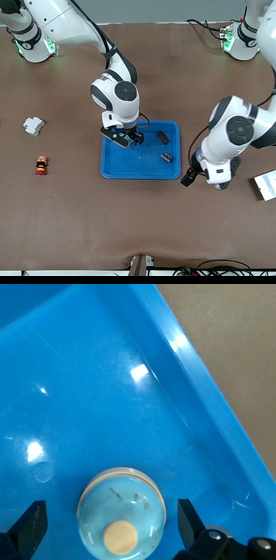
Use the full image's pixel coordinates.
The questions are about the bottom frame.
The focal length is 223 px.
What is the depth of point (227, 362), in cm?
17.6
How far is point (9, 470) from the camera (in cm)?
17.4
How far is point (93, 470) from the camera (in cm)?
17.6
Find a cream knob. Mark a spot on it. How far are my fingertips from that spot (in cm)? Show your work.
Where the fingertips would meet: at (111, 503), depth: about 16.4 cm
Cream knob: at (121, 538), depth: about 13.7 cm
Forward = object depth - fingertip depth = 13.7 - 16.4 = -2.7 cm
Right of the fingertips: about 0.7 cm
Down from the fingertips: about 1.2 cm
Distance = sqrt(forward^2 + right^2 + down^2) = sqrt((-2.7)^2 + 0.7^2 + 1.2^2) = 3.0 cm
